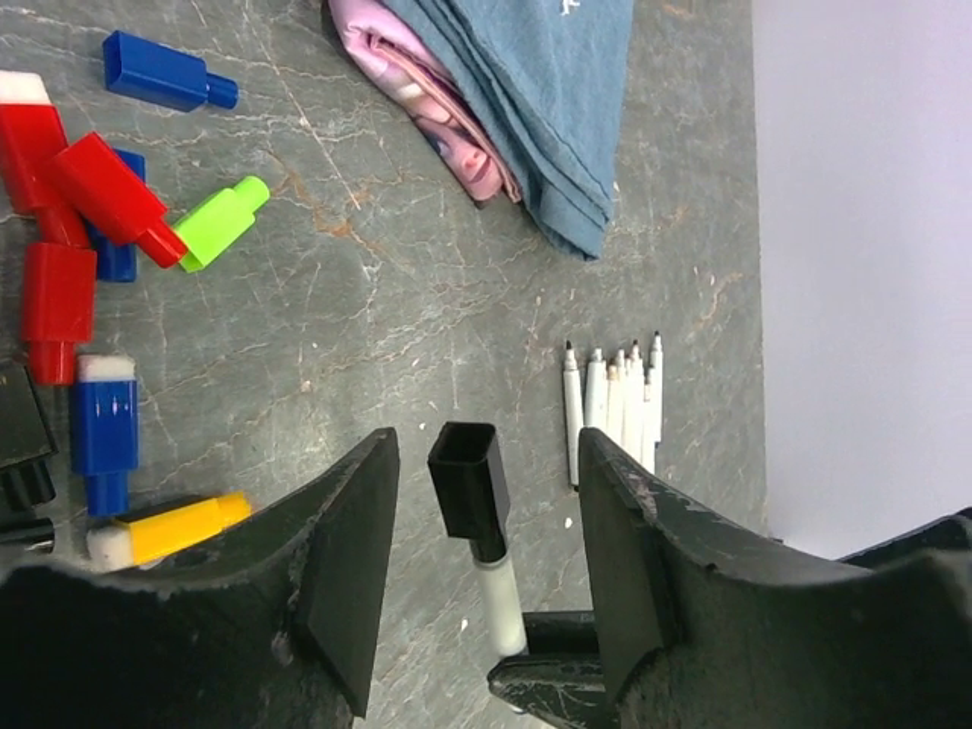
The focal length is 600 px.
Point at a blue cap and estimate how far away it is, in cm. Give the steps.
Location: (154, 72)
Endpoints: (159, 104), (177, 50)
Size in the image = sqrt((177 - 159)^2 + (104 - 50)^2) = 57 px
Physical size: about 1.5 cm
Depth = focal length * physical size / size in the image = 600 * 1.5 / 57 = 15.8 cm
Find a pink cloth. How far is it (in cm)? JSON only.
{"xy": [383, 44], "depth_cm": 22.0}
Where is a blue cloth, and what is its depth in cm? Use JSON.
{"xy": [538, 72], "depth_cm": 25.7}
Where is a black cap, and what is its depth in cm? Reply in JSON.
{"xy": [463, 456], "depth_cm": 11.8}
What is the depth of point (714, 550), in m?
0.07
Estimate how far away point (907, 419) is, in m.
0.67
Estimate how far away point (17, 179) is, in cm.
13.7
